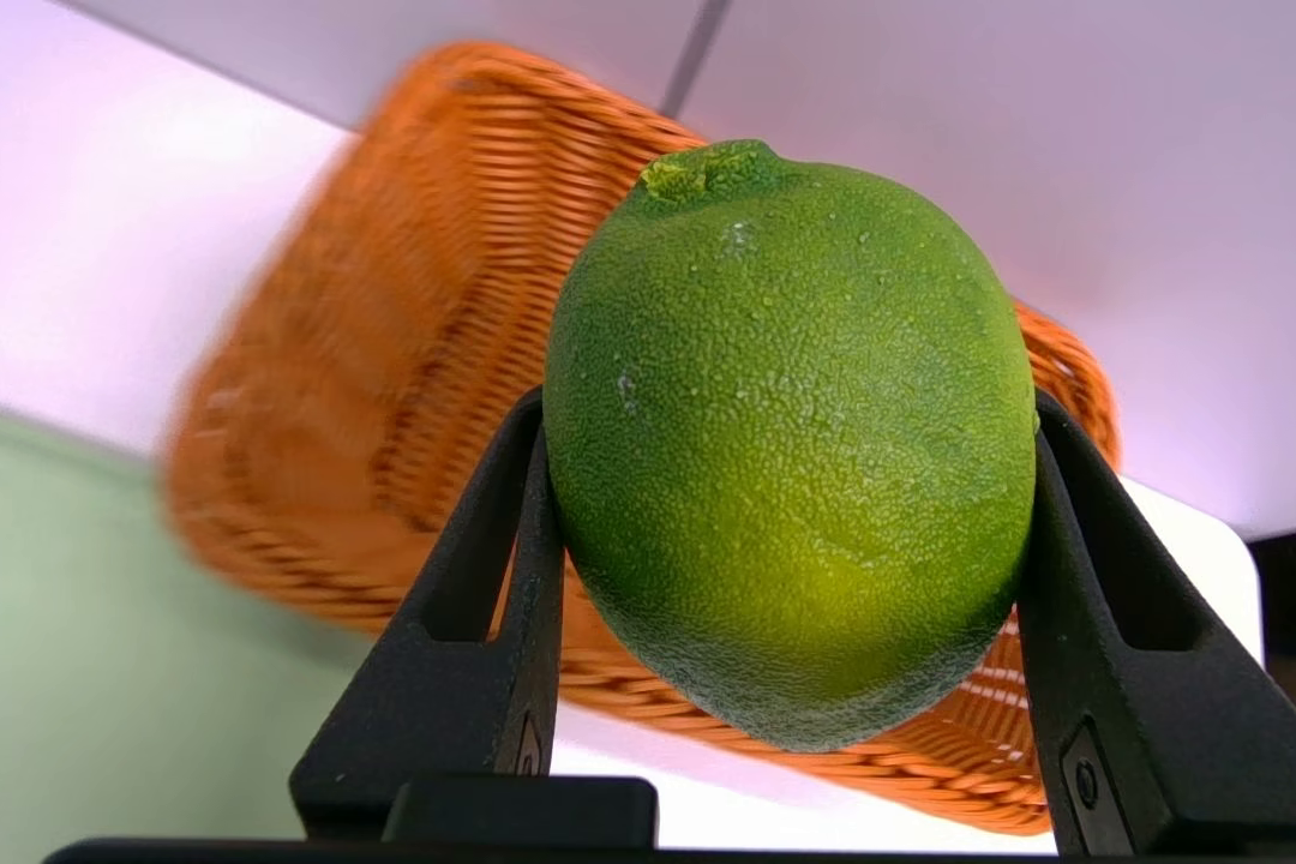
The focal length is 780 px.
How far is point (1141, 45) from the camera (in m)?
0.224
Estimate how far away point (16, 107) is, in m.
0.292
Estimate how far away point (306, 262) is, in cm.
22.1
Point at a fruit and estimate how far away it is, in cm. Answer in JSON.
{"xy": [791, 421], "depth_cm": 8.3}
